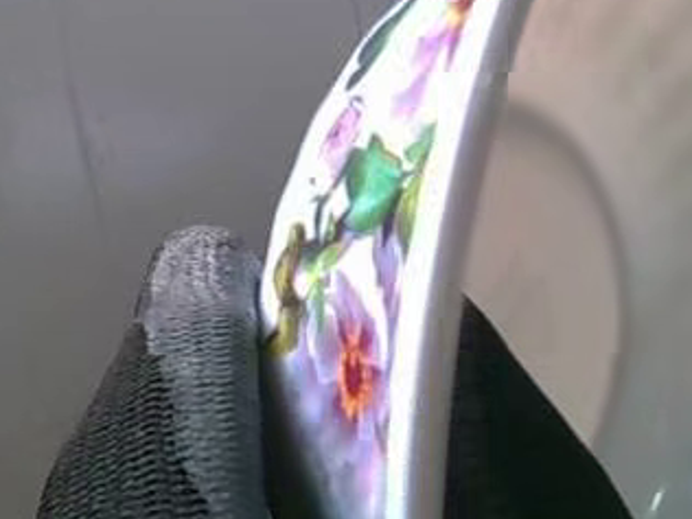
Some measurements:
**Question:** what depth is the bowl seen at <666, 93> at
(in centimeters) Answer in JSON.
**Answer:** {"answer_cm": 14.2}

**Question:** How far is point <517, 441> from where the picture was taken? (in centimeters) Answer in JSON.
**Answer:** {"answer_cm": 6.9}

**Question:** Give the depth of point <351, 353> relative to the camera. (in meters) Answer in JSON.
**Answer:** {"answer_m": 0.068}

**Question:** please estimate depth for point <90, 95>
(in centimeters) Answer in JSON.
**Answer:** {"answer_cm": 37.3}

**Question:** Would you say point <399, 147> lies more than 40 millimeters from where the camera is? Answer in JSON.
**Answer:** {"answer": true}

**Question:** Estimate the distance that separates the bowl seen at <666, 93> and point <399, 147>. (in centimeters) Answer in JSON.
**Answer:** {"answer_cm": 8.8}

